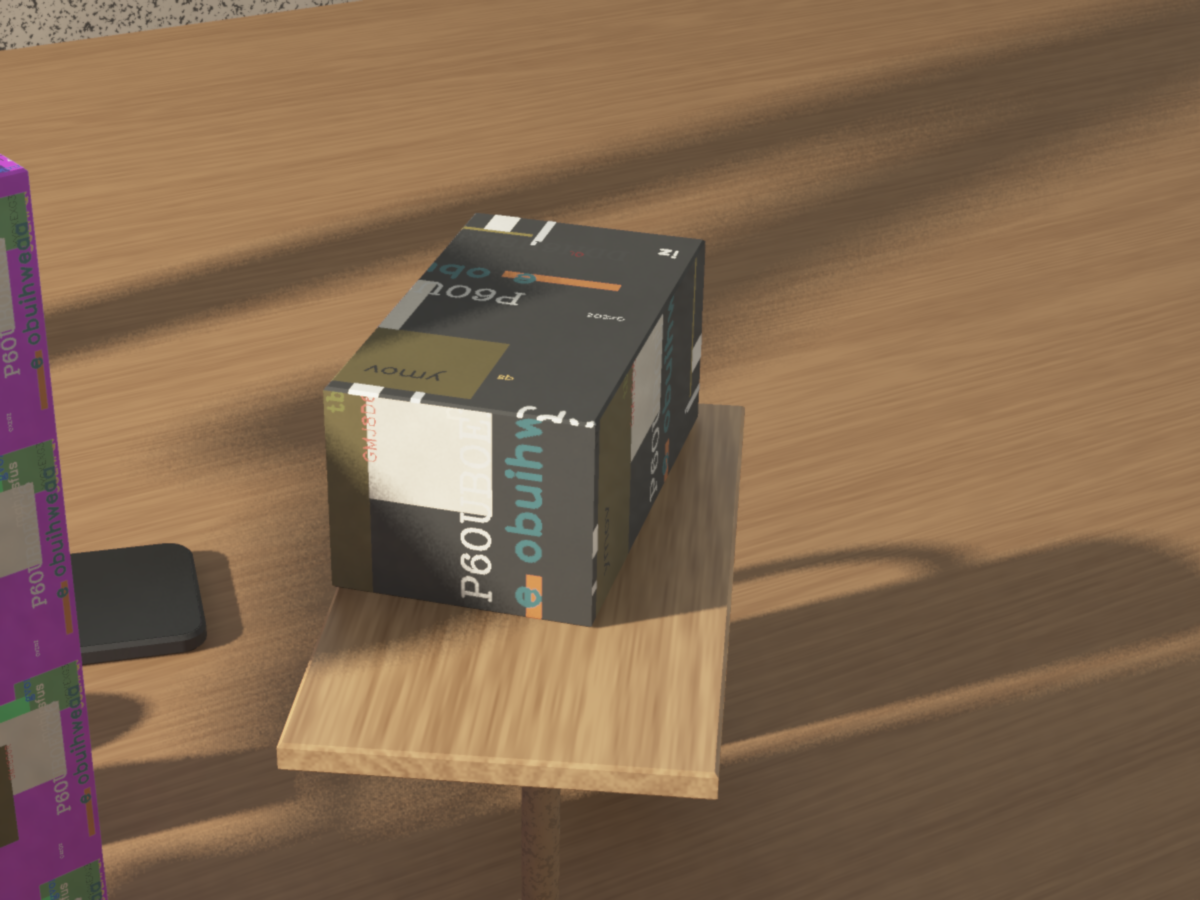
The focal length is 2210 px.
Between point column 1040, row 294 and the box seen at column 515, row 418, what's closest to the camera?
Answer:
box seen at column 515, row 418
Between point column 561, row 817 and point column 1123, row 458, what's closest to the camera?
Answer:
point column 561, row 817
Between point column 442, row 694 and point column 90, row 570, what's closest to the camera?
Answer:
point column 442, row 694
Between point column 1123, row 826 and point column 9, row 884, what's closest to the camera?
Answer:
point column 9, row 884
In three-dimensional space, how far apart are the box seen at column 515, row 418 and point column 561, row 817 (centimeters)?
Answer:
25.0
